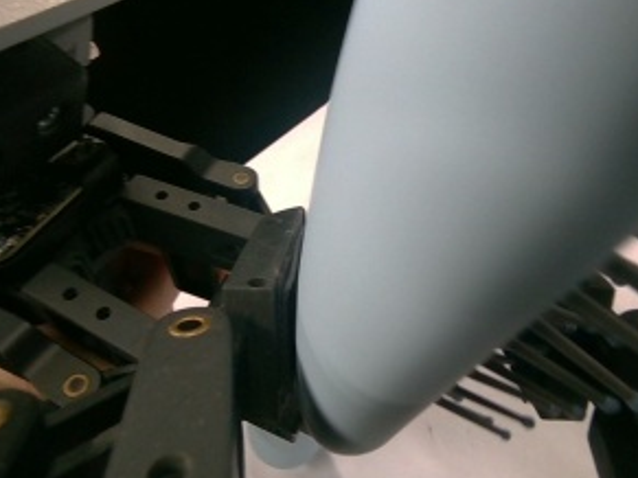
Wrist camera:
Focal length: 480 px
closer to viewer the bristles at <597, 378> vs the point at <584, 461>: The bristles at <597, 378>
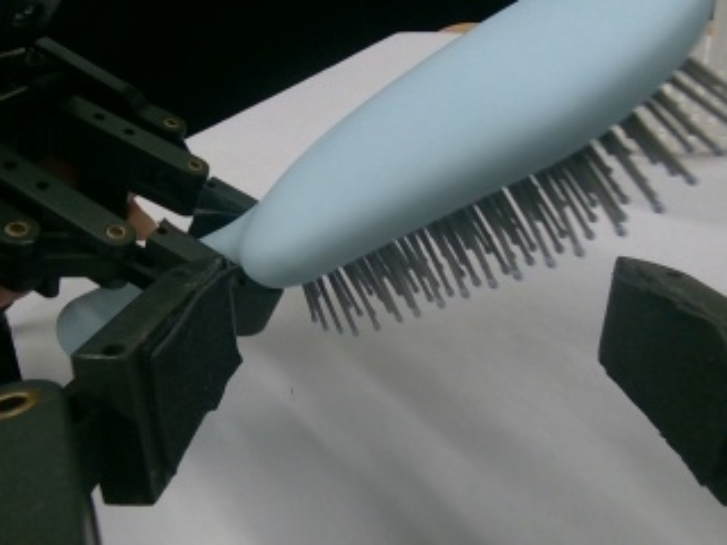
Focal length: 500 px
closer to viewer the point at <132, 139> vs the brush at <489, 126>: The brush at <489, 126>
